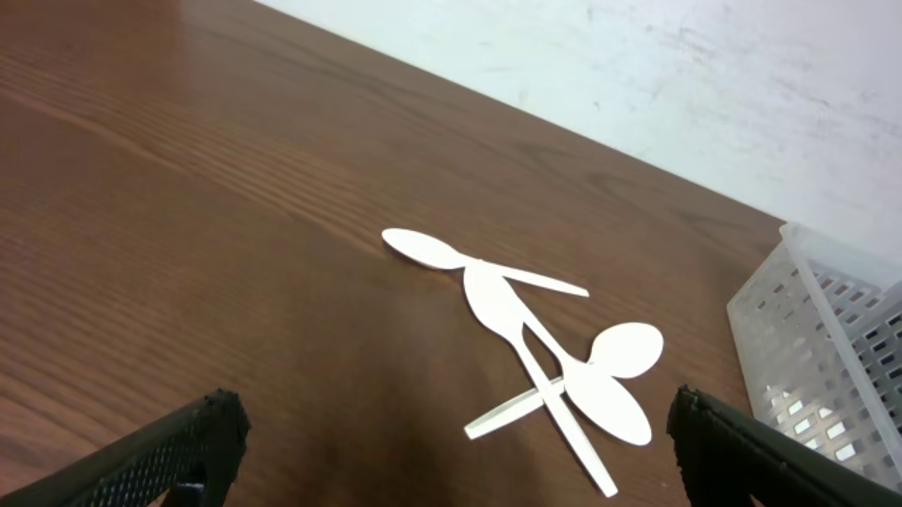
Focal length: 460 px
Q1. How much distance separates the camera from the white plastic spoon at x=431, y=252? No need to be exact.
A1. Looks like 333 millimeters.

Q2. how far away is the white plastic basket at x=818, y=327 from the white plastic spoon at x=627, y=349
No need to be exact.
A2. 113 millimeters

